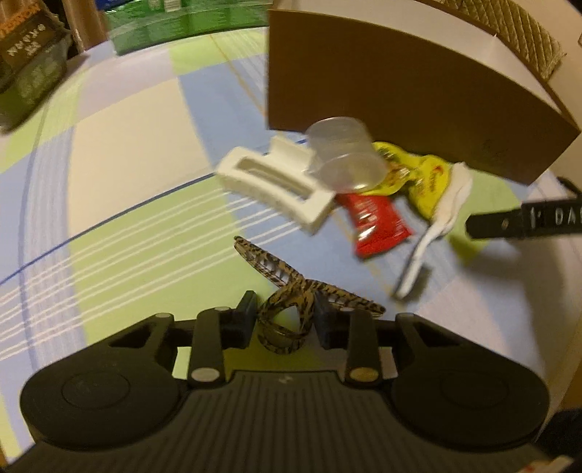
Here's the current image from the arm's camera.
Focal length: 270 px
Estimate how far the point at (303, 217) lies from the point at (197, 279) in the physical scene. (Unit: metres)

0.082 m

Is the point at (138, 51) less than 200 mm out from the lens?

no

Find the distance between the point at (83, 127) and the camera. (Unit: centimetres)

23.4 cm

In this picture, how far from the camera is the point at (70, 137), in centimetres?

22.7 cm

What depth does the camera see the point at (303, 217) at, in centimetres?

17.6 cm

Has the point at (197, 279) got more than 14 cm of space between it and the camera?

yes

